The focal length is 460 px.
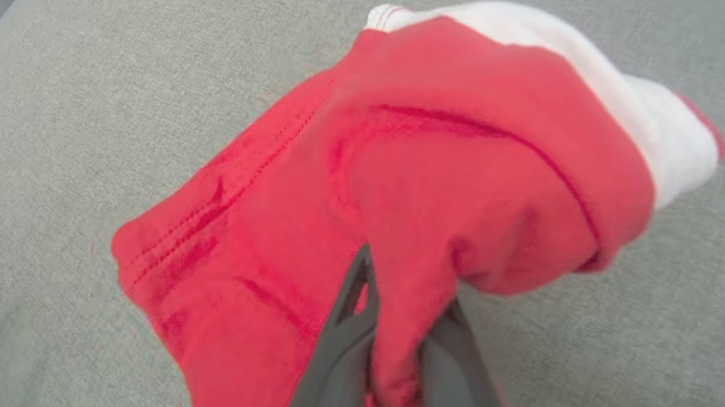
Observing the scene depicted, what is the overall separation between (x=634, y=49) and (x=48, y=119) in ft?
1.251

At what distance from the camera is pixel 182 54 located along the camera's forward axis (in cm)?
30.7

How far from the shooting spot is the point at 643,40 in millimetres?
210

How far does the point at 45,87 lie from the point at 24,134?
41 millimetres

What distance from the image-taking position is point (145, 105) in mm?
302

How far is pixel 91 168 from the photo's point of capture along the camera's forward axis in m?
0.300

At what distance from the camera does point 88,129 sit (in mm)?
315

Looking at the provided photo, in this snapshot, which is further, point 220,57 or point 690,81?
point 220,57

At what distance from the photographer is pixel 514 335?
181 mm

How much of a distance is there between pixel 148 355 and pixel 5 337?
0.119 meters

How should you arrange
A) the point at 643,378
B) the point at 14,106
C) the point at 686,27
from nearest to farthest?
the point at 643,378 < the point at 686,27 < the point at 14,106

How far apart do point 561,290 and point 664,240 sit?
0.045 metres

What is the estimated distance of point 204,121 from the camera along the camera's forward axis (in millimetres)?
278

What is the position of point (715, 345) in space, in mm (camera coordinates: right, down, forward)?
(126, 51, 157)

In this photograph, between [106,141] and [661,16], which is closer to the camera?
[661,16]

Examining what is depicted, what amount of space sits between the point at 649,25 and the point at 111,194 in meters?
0.314

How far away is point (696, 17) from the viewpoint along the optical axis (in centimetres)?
20.8

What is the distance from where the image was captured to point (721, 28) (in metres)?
0.201

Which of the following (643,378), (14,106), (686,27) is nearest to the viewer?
(643,378)

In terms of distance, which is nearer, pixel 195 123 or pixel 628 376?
pixel 628 376

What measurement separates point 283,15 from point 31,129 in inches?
8.22

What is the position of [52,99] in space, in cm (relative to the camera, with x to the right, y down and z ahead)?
(-23.0, -7.7, 34.4)

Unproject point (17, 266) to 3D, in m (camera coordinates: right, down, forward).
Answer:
(-0.217, 0.040, 0.299)
